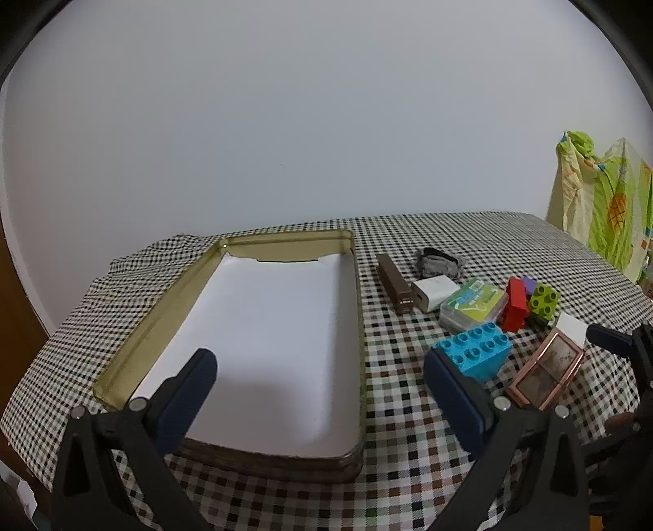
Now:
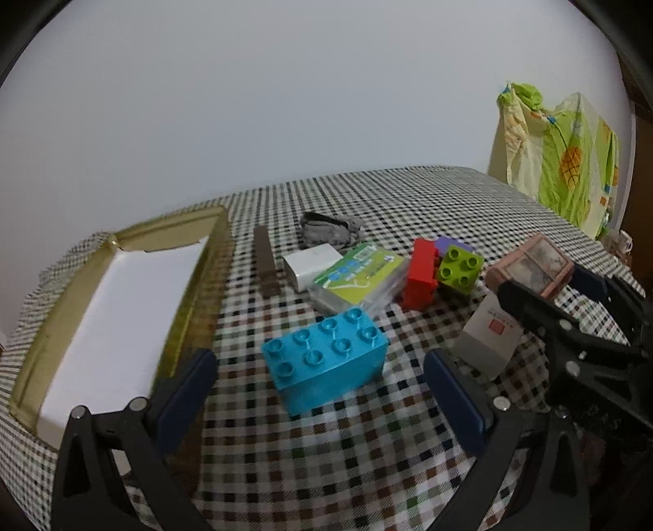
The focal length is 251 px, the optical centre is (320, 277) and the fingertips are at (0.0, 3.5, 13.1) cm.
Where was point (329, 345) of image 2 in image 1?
[479, 345]
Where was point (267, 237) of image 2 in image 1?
[392, 264]
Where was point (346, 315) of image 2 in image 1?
[486, 326]
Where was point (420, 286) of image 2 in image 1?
[516, 314]
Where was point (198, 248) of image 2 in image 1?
[321, 266]
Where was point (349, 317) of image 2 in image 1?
[488, 328]
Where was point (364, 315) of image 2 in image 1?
[495, 327]
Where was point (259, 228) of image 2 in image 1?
[381, 255]
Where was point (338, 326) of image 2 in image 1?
[482, 333]
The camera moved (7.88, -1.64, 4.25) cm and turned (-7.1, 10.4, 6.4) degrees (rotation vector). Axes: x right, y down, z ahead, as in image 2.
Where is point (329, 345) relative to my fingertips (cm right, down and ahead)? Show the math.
Same point in image 1: (479, 345)
Lens distortion: too large to triangulate
Depth ≈ 11.8 cm
Right of the camera = (x − centre x) × depth / focal length = (329 − 320) × 11.8 / 251 = 0.4 cm
Down from the camera = (y − centre y) × depth / focal length = (345 − 277) × 11.8 / 251 = 3.2 cm
Offset = (right, down, depth) − fingertips = (0.4, 3.2, 11.8) − (0.0, 3.5, 13.1) = (0.4, -0.3, -1.3) cm
Between the fingers? yes
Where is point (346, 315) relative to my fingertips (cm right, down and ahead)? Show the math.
Same point in image 1: (486, 326)
Lens distortion: too large to triangulate
Depth ≈ 12.9 cm
Right of the camera = (x − centre x) × depth / focal length = (346 − 320) × 12.9 / 251 = 1.3 cm
Down from the camera = (y − centre y) × depth / focal length = (315 − 277) × 12.9 / 251 = 2.0 cm
Offset = (right, down, depth) − fingertips = (1.3, 2.0, 12.9) − (0.0, 3.5, 13.1) = (1.3, -1.5, -0.2) cm
Between the fingers? maybe
